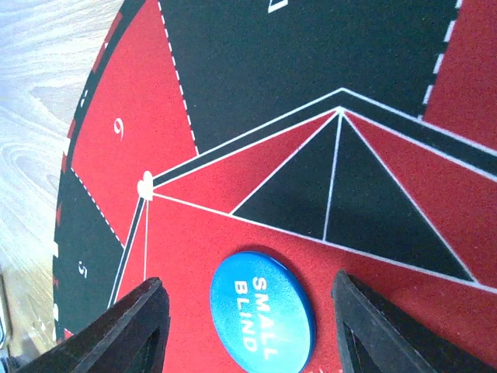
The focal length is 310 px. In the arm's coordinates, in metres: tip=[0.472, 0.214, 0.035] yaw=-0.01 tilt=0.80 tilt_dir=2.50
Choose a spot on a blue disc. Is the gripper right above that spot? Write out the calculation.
Blue disc: pixel (262, 305)
Spot straight below the gripper: (277, 280)
Error right in the picture ≈ -0.007 m
Error up in the picture ≈ -0.010 m
Picture right, in the arm's axes = (cos(yaw), sin(yaw)) = (cos(-0.01), sin(-0.01)) = (1.000, -0.010)
Picture up, in the arm's axes = (-sin(yaw), cos(yaw)) = (0.010, 1.000)
Move = error right · picture right + error up · picture up = -0.007 · (1.000, -0.010) + (-0.010) · (0.010, 1.000) = (-0.007, -0.010) m
Target = tip + move = (0.472, 0.214) + (-0.007, -0.010) = (0.465, 0.204) m
Distance to move = √((-0.007)² + (-0.010)²) = 0.012 m
Lined up (within 0.02 m)? 0.012 < 0.02, so yes
